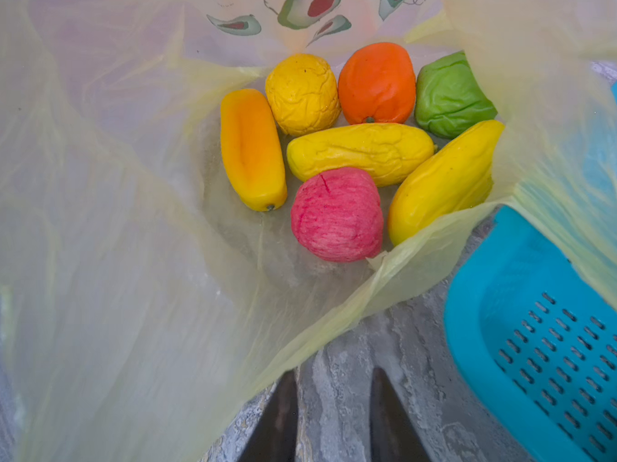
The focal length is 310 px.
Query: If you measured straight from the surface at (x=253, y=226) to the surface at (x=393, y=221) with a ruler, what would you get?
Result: ~121 millimetres
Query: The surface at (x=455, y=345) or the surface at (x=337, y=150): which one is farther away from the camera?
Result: the surface at (x=337, y=150)
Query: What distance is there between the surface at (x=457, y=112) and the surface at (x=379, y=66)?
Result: ~75 millimetres
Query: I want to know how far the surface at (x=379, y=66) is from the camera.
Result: ~246 millimetres
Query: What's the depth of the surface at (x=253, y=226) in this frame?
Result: ~273 millimetres
